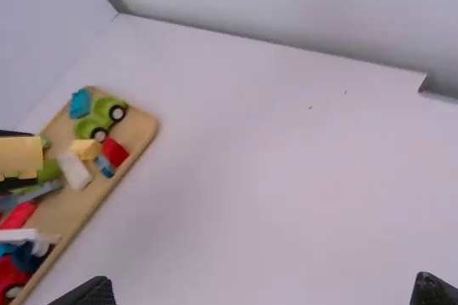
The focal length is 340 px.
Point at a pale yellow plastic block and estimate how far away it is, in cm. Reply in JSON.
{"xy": [7, 153], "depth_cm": 18.9}
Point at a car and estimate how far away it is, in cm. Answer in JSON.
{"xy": [103, 112], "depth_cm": 56.1}
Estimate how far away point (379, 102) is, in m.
0.398
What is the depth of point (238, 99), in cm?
49.1
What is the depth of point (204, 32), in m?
0.615
